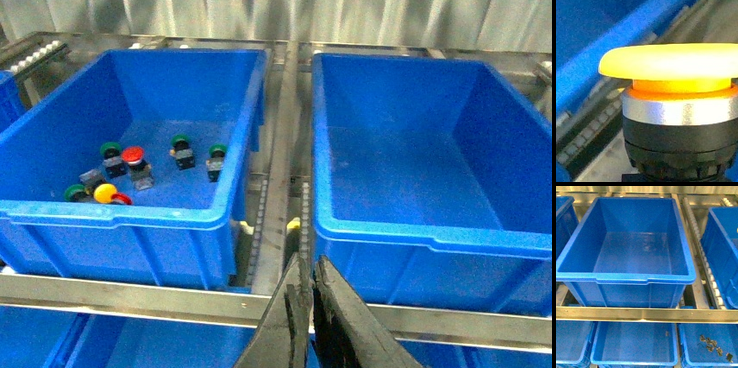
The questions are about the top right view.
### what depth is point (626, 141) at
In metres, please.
0.086 m

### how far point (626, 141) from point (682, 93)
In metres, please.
0.018 m

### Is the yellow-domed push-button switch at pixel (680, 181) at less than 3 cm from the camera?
no

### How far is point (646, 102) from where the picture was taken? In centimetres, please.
7.8 cm

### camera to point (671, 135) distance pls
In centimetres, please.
7.7 cm

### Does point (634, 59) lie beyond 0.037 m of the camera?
yes

